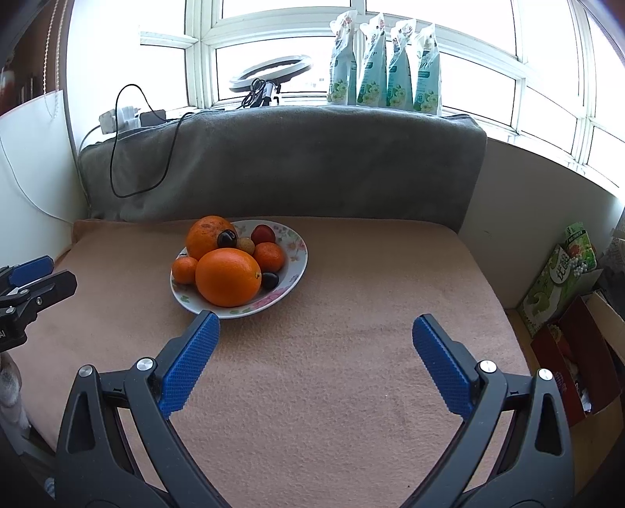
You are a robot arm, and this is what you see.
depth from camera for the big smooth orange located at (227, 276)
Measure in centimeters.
22.8 centimeters
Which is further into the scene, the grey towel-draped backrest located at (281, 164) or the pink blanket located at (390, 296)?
the grey towel-draped backrest
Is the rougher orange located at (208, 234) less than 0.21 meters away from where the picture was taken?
no
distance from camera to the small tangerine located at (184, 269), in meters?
0.246 meters
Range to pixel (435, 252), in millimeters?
332 millimeters
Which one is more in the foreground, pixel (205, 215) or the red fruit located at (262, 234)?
the red fruit located at (262, 234)
